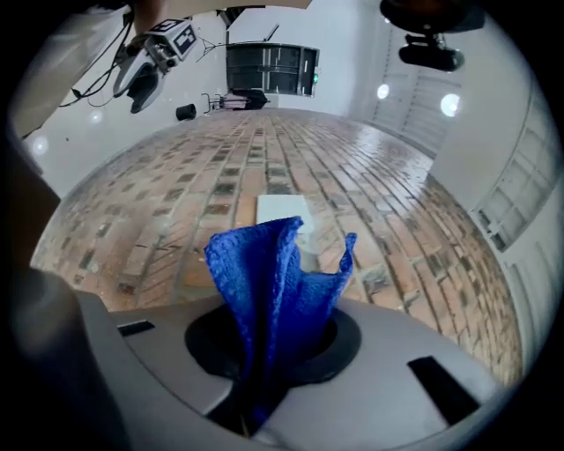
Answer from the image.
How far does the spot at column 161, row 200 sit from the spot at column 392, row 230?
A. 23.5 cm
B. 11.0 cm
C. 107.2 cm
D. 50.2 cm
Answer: D. 50.2 cm
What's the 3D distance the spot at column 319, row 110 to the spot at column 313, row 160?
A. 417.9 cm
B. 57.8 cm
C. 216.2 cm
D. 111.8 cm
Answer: A. 417.9 cm
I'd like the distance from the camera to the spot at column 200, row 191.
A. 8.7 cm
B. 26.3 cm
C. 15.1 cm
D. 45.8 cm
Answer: B. 26.3 cm
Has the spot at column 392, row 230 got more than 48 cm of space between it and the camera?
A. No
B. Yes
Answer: A. No
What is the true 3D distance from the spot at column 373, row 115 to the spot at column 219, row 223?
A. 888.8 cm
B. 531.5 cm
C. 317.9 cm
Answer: B. 531.5 cm
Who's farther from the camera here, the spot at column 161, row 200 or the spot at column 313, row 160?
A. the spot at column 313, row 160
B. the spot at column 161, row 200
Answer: A. the spot at column 313, row 160
